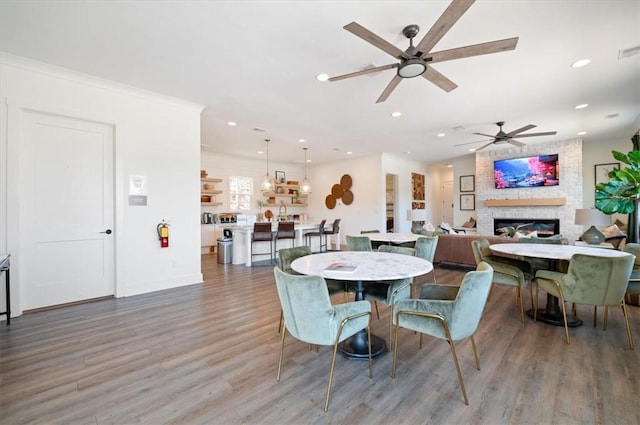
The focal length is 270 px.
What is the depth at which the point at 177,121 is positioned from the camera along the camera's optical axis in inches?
171

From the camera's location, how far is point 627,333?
2.57m

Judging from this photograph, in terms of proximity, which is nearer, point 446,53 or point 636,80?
point 446,53

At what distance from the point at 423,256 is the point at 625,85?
385 cm

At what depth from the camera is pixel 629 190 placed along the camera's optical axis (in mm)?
3703

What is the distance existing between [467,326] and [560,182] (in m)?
7.80

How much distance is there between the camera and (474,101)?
14.4ft

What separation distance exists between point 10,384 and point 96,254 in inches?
82.1

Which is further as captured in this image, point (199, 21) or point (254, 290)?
point (254, 290)

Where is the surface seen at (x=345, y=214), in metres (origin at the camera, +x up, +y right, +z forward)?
(-0.07, 0.88, 9.40)

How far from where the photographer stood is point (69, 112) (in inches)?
136

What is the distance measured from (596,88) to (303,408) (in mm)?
5618

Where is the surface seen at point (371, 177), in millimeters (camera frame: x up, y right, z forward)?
(1117, 1644, 8648)

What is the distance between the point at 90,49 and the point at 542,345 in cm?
540

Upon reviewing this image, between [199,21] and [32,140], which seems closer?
[199,21]

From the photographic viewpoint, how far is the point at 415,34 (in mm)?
2600

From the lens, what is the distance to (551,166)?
733 centimetres

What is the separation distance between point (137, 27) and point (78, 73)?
61.1 inches

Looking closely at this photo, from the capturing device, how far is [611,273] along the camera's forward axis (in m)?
2.33

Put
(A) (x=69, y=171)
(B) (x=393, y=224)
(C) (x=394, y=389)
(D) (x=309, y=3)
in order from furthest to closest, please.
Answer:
(B) (x=393, y=224), (A) (x=69, y=171), (D) (x=309, y=3), (C) (x=394, y=389)

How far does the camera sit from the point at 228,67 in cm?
329

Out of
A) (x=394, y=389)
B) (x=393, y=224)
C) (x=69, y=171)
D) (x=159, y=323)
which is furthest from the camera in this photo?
(x=393, y=224)

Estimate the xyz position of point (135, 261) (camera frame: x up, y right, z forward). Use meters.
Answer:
(-0.71, -2.68, 3.94)
